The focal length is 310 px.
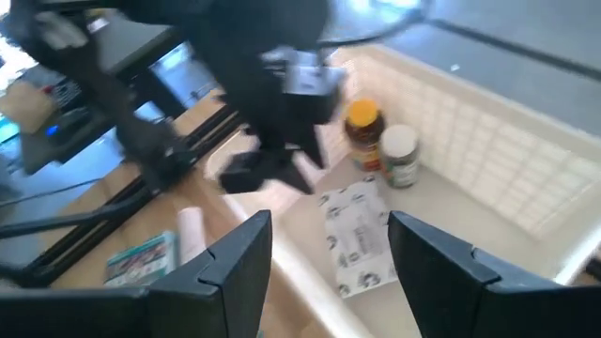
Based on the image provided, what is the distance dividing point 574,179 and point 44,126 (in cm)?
119.9

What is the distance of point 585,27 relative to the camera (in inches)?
65.14

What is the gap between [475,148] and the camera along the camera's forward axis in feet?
1.344

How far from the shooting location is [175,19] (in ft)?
0.734

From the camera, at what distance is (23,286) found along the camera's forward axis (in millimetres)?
622

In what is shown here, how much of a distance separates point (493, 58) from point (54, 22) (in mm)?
1986

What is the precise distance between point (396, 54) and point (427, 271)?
39.0 cm

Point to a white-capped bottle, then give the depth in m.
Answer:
(397, 154), 0.459 m

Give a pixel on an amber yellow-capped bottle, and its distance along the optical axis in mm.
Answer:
(364, 131), 490 mm

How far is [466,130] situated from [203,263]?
0.413m

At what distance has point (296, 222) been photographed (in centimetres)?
53.7

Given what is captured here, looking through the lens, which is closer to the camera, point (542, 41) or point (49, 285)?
point (49, 285)

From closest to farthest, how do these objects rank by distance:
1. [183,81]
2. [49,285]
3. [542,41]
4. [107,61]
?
[49,285] → [107,61] → [542,41] → [183,81]

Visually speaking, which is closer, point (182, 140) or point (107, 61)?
point (182, 140)

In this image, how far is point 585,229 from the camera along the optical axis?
0.955 feet

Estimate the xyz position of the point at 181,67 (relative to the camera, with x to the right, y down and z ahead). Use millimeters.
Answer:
(-1039, -853, 2537)

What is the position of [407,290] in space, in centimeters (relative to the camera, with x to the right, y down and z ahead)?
(3.0, 3.6, 9.2)

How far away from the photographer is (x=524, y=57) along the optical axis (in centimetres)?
166.8

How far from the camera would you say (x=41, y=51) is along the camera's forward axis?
1.153ft
